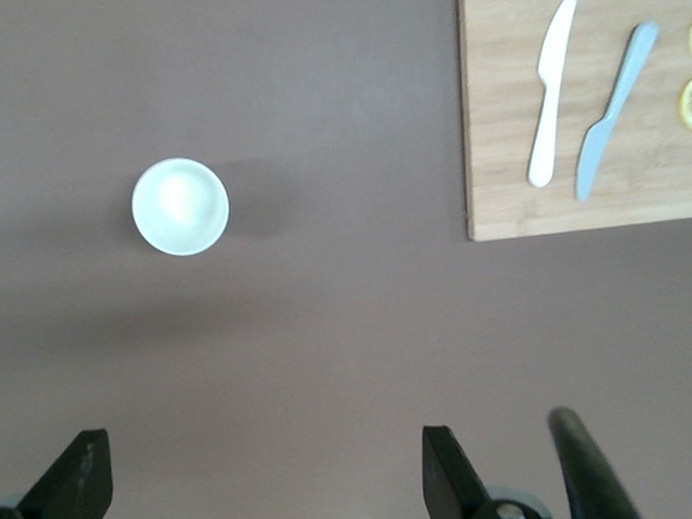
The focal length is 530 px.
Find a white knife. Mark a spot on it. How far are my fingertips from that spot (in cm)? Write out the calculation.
Where the fingertips would meet: at (265, 434), depth ≈ 16.4 cm
White knife: at (551, 65), depth ≈ 49.1 cm
Forward = object depth - fingertip depth = 49.1 - 16.4 = 32.7 cm
Right of the fingertips ≈ 24.5 cm
Down from the fingertips ≈ -22.5 cm
Straight-line distance = √(forward² + right² + down²) = √(32.7² + 24.5² + (-22.5)²) = 46.6 cm
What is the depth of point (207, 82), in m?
0.48
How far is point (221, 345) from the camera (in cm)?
53.1
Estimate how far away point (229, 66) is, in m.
0.48
